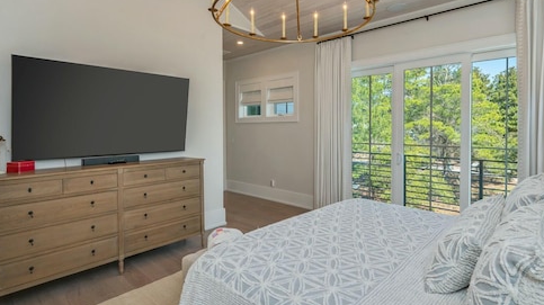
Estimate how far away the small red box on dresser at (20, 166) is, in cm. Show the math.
Endpoints: (5, 167), (35, 166)
Physical size ≈ 23.9 cm
Size in pixels = √((35 − 5)² + (167 − 166)²) = 30 px
Focal length ≈ 300 px
Distance from the camera = focal length × physical size / size in pixels = 300 × 23.9 / 30 = 239.0 cm
